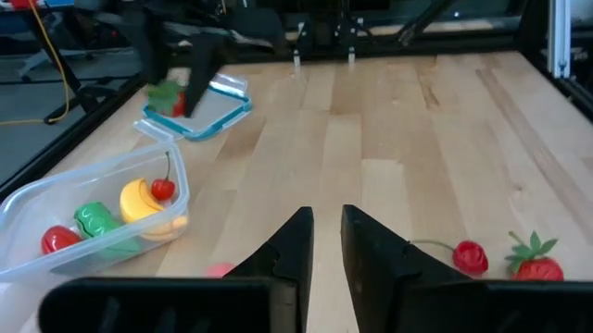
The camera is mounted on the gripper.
Is the cherry near 470,256 within the 30 cm mark from the gripper's fingertips when measured in a straight line?
Options: No | Yes
=> Yes
Compared with the tub near 93,217, is the cherry near 470,256 further right or left in the photo?
Options: left | right
=> right
Horizontally speaking, would a leftward step take the gripper toward the strawberry near 536,264?
Options: Yes | No
=> No
Is it true that advancing the gripper 5 cm would make its fingertips undershoot the strawberry near 536,264?
Options: Yes | No
=> Yes
